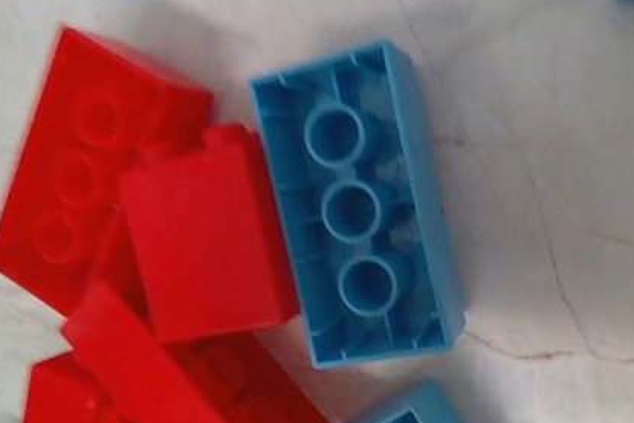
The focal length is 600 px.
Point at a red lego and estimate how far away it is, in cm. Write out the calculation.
Position in the image: (200, 211)
Edge pixels: (187, 155), (228, 332)
Size in pixels = sqrt((228 - 187)^2 + (332 - 155)^2) = 182 px
Actual size ≈ 3.8 cm
Distance = focal length * actual size / size in pixels = 600 * 3.8 / 182 = 12.5 cm
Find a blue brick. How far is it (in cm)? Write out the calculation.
Position in the image: (342, 119)
Edge pixels: (327, 56), (396, 356)
Size in pixels = sqrt((396 - 327)^2 + (356 - 56)^2) = 308 px
Actual size ≈ 6.3 cm
Distance = focal length * actual size / size in pixels = 600 * 6.3 / 308 = 12.3 cm
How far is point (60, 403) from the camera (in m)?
0.142
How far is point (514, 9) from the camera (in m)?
0.132
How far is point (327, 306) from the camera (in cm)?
13.3
